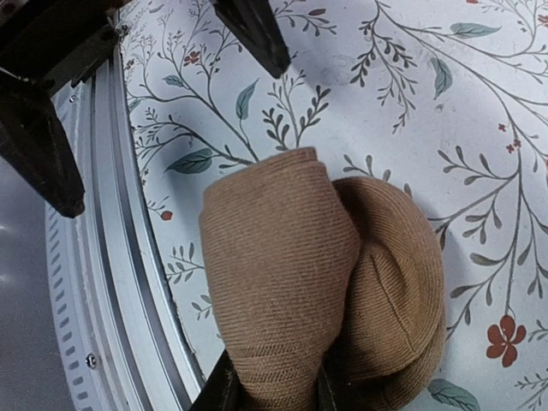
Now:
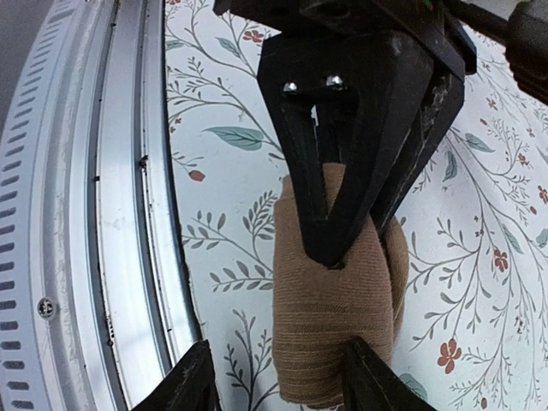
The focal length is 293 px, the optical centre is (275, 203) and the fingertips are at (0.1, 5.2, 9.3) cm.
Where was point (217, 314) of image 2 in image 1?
[204, 341]
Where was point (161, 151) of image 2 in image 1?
[139, 205]
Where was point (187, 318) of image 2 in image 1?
[183, 348]
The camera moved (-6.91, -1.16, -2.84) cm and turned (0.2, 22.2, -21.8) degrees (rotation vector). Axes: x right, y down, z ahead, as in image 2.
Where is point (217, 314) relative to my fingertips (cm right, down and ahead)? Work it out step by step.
In image 1: (204, 341)
Lens distortion: large, but it mostly cancels out here
Without the rotation = (204, 341) rotated by (-0.2, -22.2, 21.8) degrees = (2, 306)
Disparity in x = 2 - 217 = -215 px
Pixels from centre = 2 - 275 = -273 px
Depth = (focal length * move right - pixels from centre * move ahead) / disparity = (293 * (-6.91) - (-273) * (-2.84)) / (-215) = (-2024.63 - 775.32) / (-215) = -2799.95 / (-215) = 13.0 cm
Right of the camera ≈ -2.8 cm
Down from the camera ≈ 5.3 cm
From the fingertips = (right, down, depth) - fingertips = (-2.8, 5.3, 13.0) - (0.1, 5.2, 9.3) = (-2.9, 0.1, 3.7) cm
Is that point where the fingertips would close? no
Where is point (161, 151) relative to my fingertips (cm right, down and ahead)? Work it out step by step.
In image 1: (139, 205)
Lens distortion: small
Without the rotation = (139, 205) rotated by (-0.2, -22.2, 21.8) degrees = (-23, 114)
Disparity in x = -23 - 161 = -184 px
Pixels from centre = -23 - 275 = -298 px
Depth = (focal length * move right - pixels from centre * move ahead) / disparity = (293 * (-6.91) - (-298) * (-2.84)) / (-184) = (-2024.63 - 846.32) / (-184) = -2870.95 / (-184) = 15.6 cm
Right of the camera ≈ -6.5 cm
Down from the camera ≈ -3.0 cm
From the fingertips = (right, down, depth) - fingertips = (-6.5, -3.0, 15.6) - (0.1, 5.2, 9.3) = (-6.6, -8.2, 6.3) cm
Is that point where the fingertips would close? no
